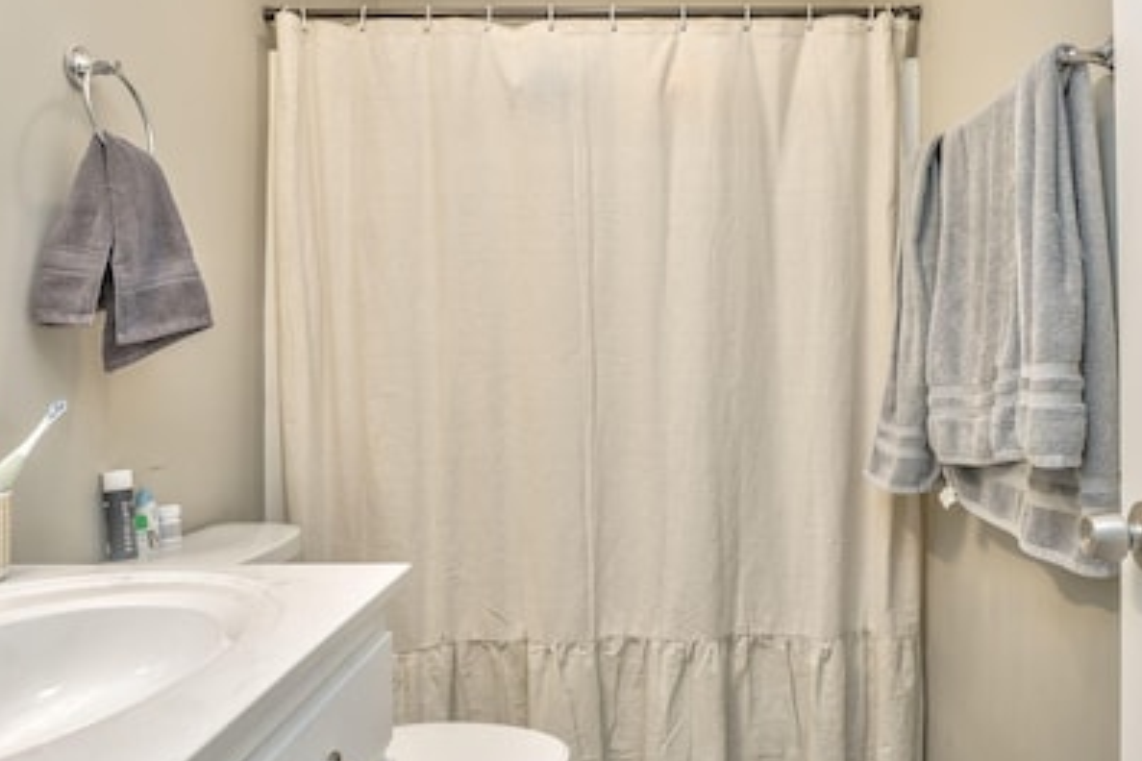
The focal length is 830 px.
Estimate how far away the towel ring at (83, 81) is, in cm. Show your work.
Edge pixels: (71, 48), (154, 153)
Actual span ≈ 21.0 cm
Span in pixels = √((154 - 71)² + (153 - 48)²) = 134 px
Depth = focal length · actual span / span in pixels = 830 · 21.0 / 134 = 130.1 cm
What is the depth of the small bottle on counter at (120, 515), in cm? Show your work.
Edge pixels: (117, 469), (119, 561)
Actual span ≈ 15.0 cm
Span in pixels = √((119 - 117)² + (561 - 469)²) = 92 px
Depth = focal length · actual span / span in pixels = 830 · 15.0 / 92 = 135.3 cm
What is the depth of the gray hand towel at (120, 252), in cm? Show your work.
Edge pixels: (108, 132), (108, 371)
Actual span ≈ 36.7 cm
Span in pixels = 371 - 132 = 239 px
Depth = focal length · actual span / span in pixels = 830 · 36.7 / 239 = 127.5 cm
